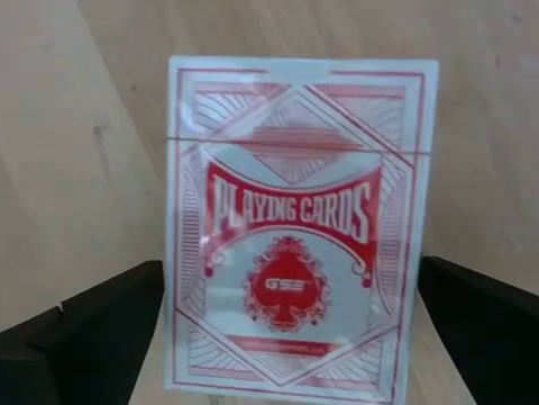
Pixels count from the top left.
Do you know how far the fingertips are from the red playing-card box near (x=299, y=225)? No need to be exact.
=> 2 cm.
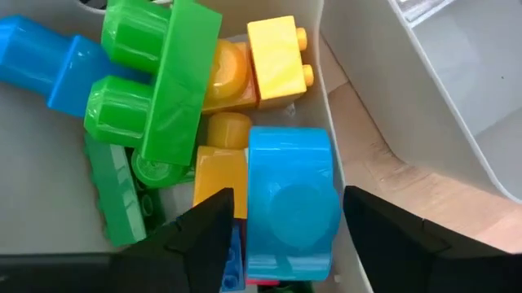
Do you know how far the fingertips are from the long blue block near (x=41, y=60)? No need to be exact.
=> 11 cm.
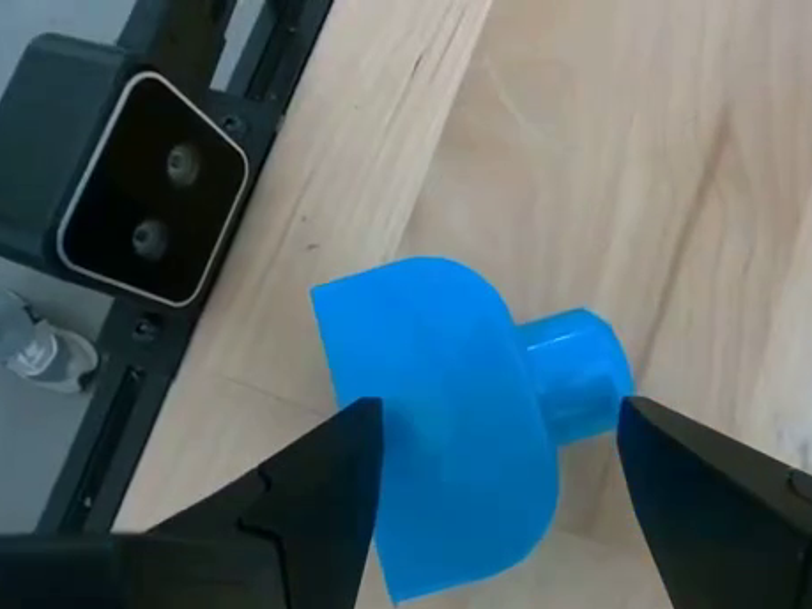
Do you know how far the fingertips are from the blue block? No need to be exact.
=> 1 cm.
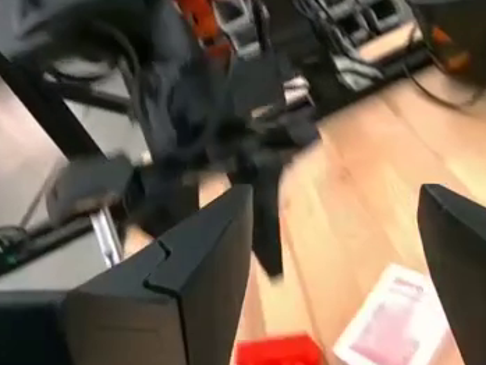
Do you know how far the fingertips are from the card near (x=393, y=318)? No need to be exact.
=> 28 cm.
